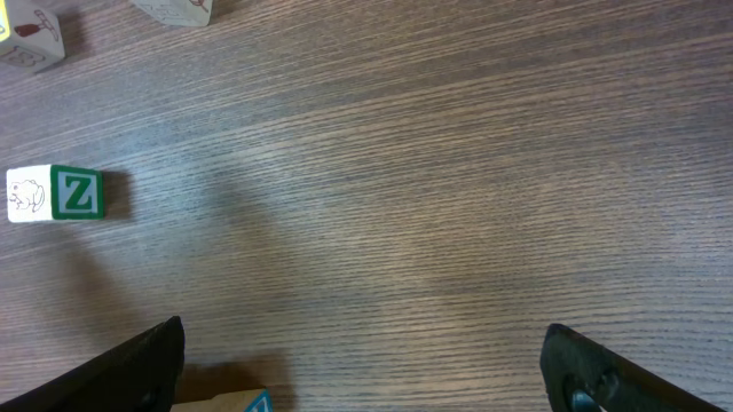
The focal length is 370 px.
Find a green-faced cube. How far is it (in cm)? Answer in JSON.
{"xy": [54, 192], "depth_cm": 19.4}
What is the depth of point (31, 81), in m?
0.235
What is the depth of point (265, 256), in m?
0.197
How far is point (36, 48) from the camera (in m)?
0.215
